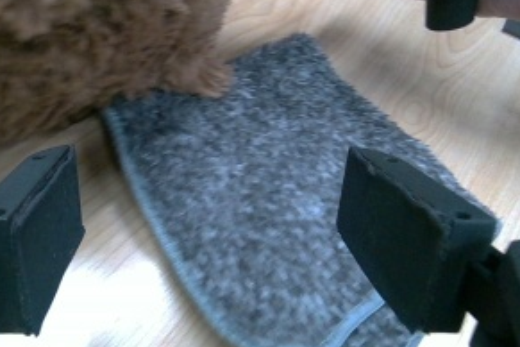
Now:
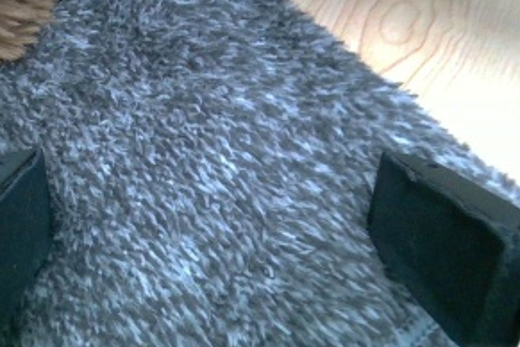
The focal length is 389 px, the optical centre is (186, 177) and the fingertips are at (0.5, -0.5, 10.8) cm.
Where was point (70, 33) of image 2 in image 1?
[240, 89]
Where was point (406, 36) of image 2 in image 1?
[417, 121]
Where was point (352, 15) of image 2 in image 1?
[386, 104]
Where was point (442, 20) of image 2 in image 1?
[438, 115]
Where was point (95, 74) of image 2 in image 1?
[259, 111]
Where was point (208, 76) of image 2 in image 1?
[318, 122]
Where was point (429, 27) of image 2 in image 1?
[430, 118]
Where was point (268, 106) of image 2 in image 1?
[349, 142]
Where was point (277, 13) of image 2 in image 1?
[350, 96]
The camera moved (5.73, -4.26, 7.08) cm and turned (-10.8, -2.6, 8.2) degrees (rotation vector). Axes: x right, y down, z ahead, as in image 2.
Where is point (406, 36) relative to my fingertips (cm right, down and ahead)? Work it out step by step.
Match in image 1: (417, 121)
Lens distortion: small
With the camera's turn undone = (417, 121) rotated by (10.8, 2.6, -8.2) degrees = (439, 3)
Shift in x = 439 - 406 = 33 px
Pixels from centre = 439 - 186 = 253 px
Depth = (focal length * move right - pixels from centre * move ahead) / shift = (389 * 5.73 - 253 * 7.08) / 33 = (2228.97 - 1791.24) / 33 = 437.73 / 33 = 13.3 cm
Right of the camera = (x - centre x) * depth / focal length = (406 - 186) * 13.3 / 389 = 7.5 cm
Down from the camera = (y - centre y) * depth / focal length = (36 - 177) * 13.3 / 389 = -4.8 cm
From the fingertips = (right, down, depth) - fingertips = (7.5, -4.8, 13.3) - (0.5, -0.5, 10.8) = (7.0, -4.3, 2.5) cm
Between the fingers? no
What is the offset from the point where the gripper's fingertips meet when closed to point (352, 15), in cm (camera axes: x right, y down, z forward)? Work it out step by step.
Match in image 1: (386, 104)
Lens distortion: small
With the camera's turn undone = (386, 104) rotated by (10.8, 2.6, -8.2) degrees = (403, -11)
Shift in x = 403 - 352 = 51 px
Pixels from centre = 403 - 186 = 217 px
Depth = (focal length * move right - pixels from centre * move ahead) / shift = (389 * 5.73 - 217 * 7.08) / 51 = (2228.97 - 1536.36) / 51 = 692.61 / 51 = 13.6 cm
Right of the camera = (x - centre x) * depth / focal length = (352 - 186) * 13.6 / 389 = 5.8 cm
Down from the camera = (y - centre y) * depth / focal length = (15 - 177) * 13.6 / 389 = -5.7 cm
From the fingertips = (right, down, depth) - fingertips = (5.8, -5.7, 13.6) - (0.5, -0.5, 10.8) = (5.3, -5.2, 2.8) cm
Between the fingers? no
